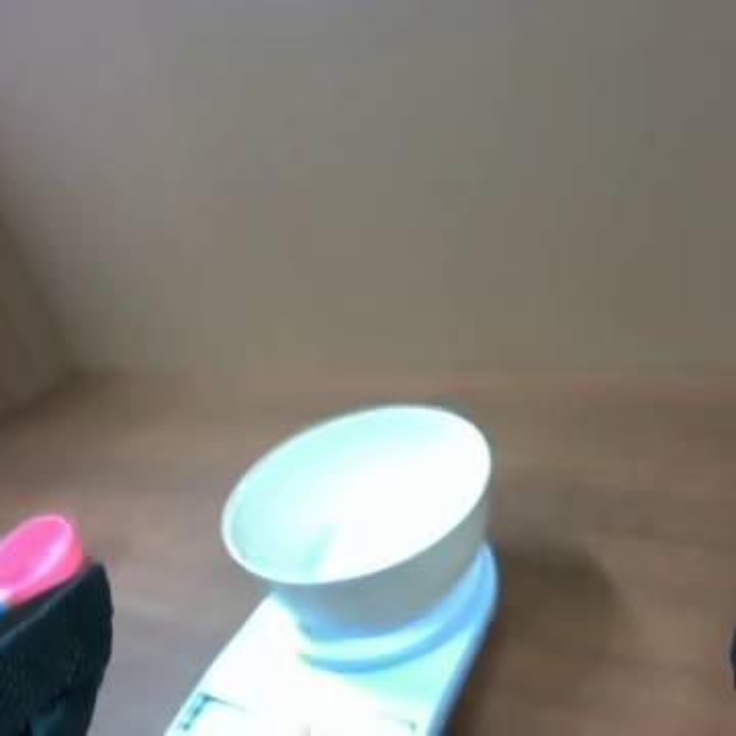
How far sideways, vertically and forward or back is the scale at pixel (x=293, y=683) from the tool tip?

Left by 84 millimeters, down by 256 millimeters, forward by 200 millimeters.

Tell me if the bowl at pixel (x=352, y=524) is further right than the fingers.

No.

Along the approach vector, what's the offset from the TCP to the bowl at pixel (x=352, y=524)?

311 millimeters.

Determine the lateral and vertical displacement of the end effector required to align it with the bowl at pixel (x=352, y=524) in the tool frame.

Left by 61 millimeters, down by 227 millimeters.

